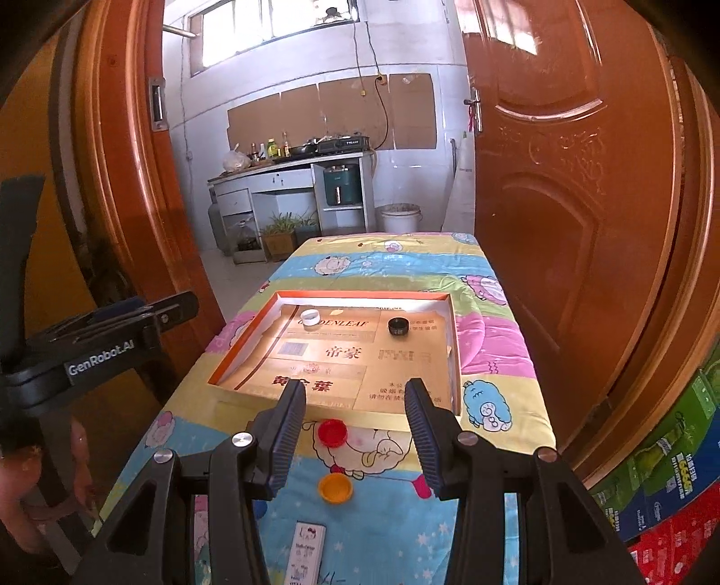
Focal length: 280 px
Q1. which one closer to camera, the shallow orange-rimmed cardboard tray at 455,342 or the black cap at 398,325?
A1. The shallow orange-rimmed cardboard tray

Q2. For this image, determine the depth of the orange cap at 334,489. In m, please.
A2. 0.215 m

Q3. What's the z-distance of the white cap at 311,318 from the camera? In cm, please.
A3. 43.4 cm

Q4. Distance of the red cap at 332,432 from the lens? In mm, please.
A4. 268 mm

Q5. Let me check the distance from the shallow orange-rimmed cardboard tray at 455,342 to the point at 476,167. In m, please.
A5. 0.929 m

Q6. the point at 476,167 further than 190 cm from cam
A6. No

